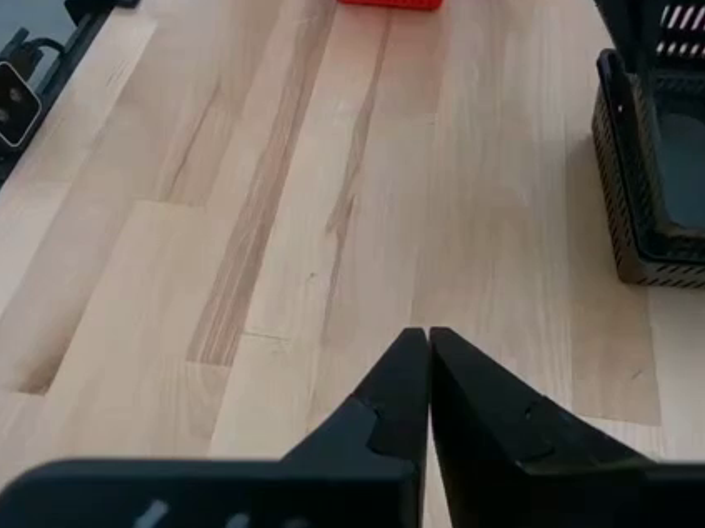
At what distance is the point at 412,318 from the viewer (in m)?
0.309

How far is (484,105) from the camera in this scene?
1.273 ft

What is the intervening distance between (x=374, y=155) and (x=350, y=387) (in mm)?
160

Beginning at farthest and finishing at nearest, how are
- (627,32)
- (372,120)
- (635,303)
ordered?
1. (372,120)
2. (635,303)
3. (627,32)

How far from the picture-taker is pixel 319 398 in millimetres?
287

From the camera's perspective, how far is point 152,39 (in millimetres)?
428

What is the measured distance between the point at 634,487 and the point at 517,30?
17.96 inches

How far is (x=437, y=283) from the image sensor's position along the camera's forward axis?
0.319m

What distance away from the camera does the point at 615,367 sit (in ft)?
0.959

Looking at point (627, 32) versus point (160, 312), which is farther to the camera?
point (160, 312)

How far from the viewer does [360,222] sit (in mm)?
341

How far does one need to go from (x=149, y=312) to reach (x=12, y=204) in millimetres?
127

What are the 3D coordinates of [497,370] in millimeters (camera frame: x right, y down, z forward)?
(23, 17, 83)

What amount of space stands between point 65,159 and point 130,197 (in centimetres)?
6.0

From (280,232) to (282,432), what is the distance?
0.121 metres

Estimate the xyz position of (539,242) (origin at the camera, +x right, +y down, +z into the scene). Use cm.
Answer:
(11.6, -1.3, 33.2)

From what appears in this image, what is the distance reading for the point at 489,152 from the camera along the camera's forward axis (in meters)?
0.367

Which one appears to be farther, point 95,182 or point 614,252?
point 95,182

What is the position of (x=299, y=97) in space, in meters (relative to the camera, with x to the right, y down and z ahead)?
(-0.039, -0.121, 0.394)

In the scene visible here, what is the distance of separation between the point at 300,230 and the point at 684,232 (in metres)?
0.210

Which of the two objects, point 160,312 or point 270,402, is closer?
point 270,402

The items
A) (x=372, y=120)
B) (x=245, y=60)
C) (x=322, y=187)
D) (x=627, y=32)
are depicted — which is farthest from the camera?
(x=245, y=60)

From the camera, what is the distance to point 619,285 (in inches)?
12.48
